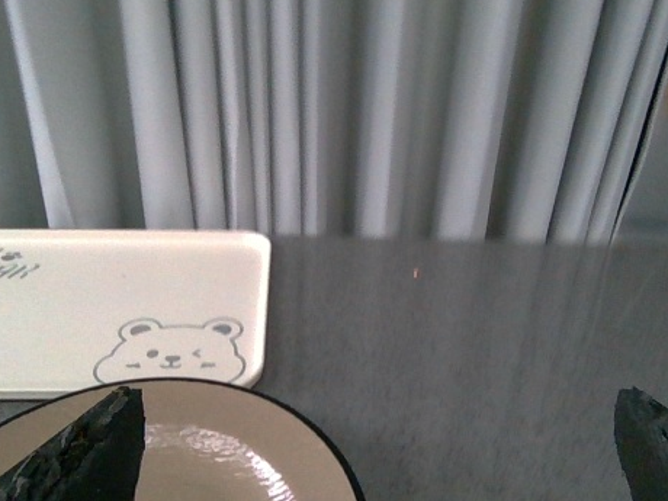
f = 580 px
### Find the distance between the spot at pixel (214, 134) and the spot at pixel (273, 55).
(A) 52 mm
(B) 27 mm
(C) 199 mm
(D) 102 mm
D

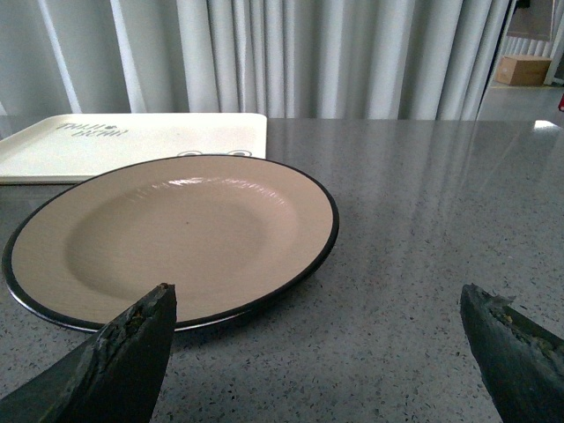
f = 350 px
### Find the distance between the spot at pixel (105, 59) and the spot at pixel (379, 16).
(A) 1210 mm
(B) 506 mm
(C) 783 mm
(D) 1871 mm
B

